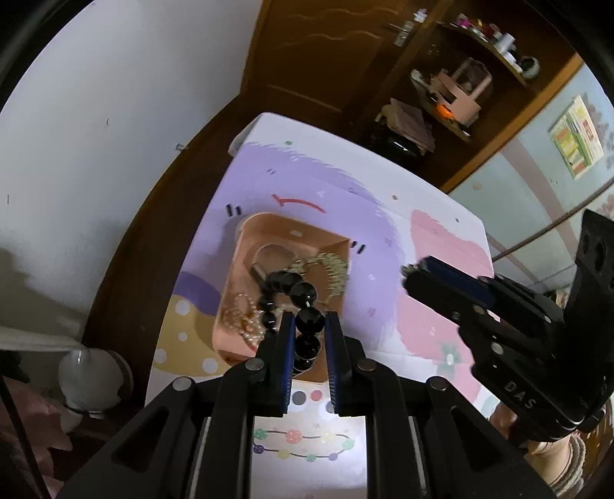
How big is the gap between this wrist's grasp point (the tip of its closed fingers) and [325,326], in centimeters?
2.0

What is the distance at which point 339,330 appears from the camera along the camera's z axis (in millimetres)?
102

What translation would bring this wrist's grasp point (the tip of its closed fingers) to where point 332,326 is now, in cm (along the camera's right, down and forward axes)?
(1.2, -0.5, -2.5)

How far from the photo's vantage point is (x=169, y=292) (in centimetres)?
81.5

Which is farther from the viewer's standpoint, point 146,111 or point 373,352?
point 146,111

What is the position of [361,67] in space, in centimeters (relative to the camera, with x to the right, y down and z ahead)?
(33.1, -114.5, 102.5)

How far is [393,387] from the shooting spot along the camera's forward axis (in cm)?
6.5

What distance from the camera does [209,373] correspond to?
22.3cm

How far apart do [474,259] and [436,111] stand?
66.4 centimetres

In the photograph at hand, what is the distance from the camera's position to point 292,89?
125.7 centimetres

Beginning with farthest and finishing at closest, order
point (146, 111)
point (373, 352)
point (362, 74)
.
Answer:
1. point (362, 74)
2. point (146, 111)
3. point (373, 352)

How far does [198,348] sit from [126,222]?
83.6 centimetres

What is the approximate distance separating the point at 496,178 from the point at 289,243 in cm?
108.2

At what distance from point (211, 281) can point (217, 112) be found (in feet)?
4.391

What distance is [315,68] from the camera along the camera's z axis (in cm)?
109.4

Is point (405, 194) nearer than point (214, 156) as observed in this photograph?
Yes

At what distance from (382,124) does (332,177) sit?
3.646 feet

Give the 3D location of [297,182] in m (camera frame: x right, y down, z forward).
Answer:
(-0.013, -0.124, 0.363)

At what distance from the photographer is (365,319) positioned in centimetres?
30.9

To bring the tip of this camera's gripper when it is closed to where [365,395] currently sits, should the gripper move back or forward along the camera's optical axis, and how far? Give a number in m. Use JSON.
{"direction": "back", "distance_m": 0.063}

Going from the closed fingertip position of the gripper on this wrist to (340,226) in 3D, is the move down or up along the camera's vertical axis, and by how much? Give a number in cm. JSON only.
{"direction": "up", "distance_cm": 8.8}

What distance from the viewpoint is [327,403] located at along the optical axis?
0.249m

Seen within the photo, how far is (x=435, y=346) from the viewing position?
33.2 centimetres

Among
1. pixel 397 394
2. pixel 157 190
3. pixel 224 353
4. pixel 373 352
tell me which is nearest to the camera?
pixel 397 394

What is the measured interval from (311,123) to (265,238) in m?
1.507

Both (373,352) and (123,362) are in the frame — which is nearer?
(373,352)

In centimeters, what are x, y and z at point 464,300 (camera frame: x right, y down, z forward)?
(8.7, 2.2, 10.8)
